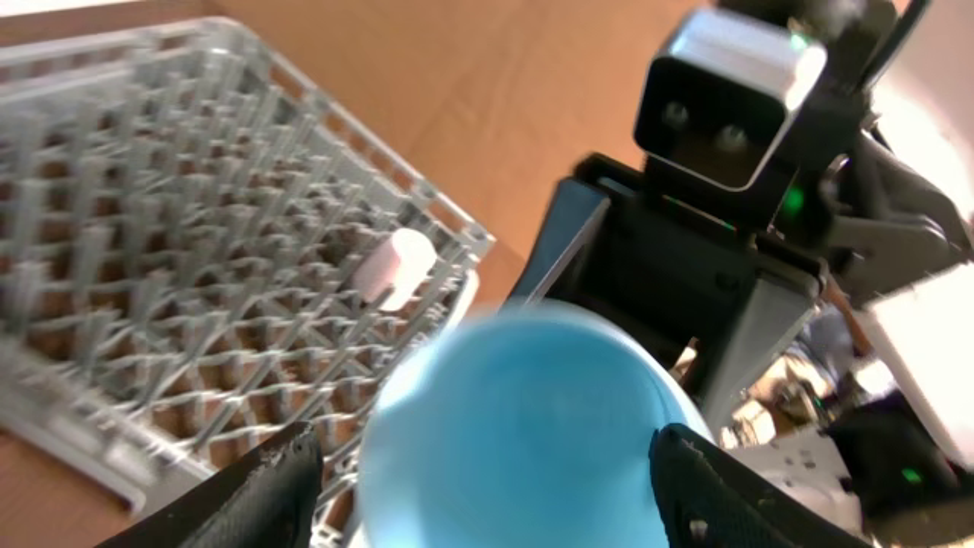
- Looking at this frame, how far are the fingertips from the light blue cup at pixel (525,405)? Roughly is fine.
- The fingertips are 2cm from the light blue cup at pixel (525,405).
